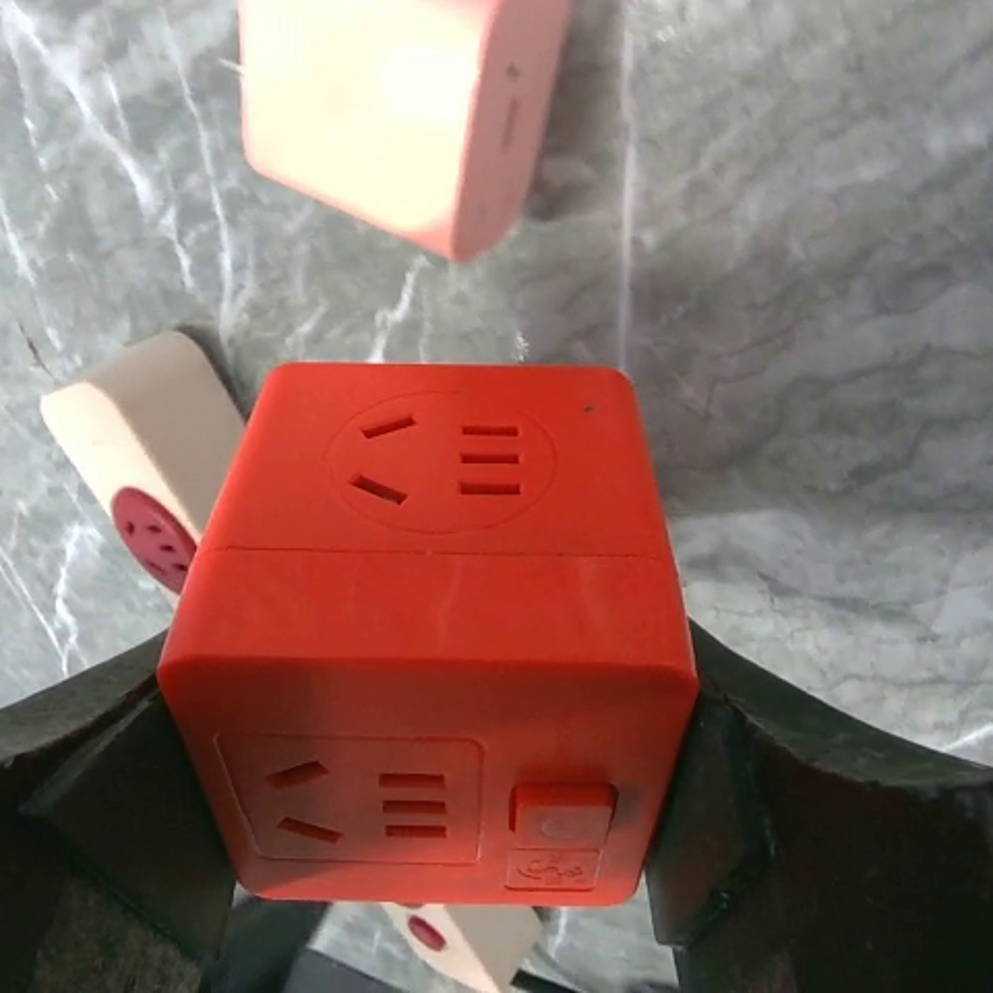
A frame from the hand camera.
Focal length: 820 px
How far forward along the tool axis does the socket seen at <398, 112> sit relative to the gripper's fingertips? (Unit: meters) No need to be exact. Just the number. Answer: 0.04
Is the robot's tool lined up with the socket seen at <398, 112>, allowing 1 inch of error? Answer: no
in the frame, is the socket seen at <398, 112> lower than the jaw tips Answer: no
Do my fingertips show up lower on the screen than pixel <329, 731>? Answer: no
